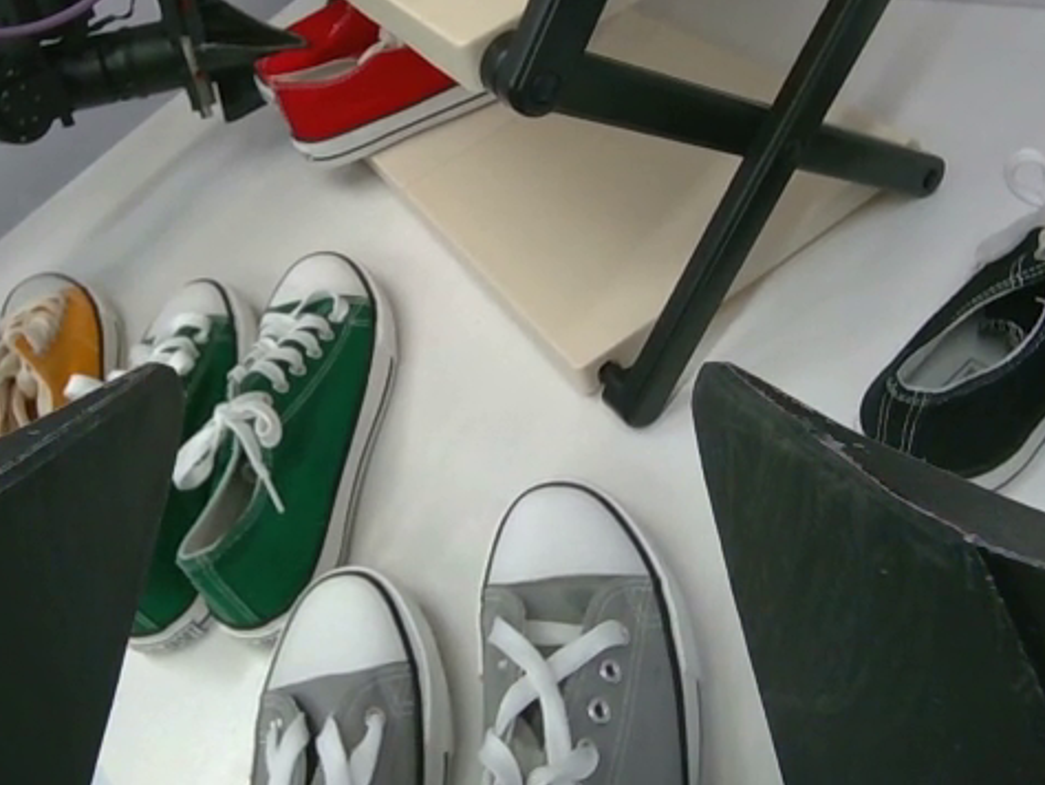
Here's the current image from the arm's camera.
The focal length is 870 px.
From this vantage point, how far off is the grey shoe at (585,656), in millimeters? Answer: That's 321 millimeters.
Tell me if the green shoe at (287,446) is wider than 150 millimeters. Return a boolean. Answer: False
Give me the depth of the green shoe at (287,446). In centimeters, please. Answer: Estimated at 45.0 centimeters.
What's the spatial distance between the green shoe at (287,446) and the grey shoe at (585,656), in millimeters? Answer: They're about 195 millimeters apart.
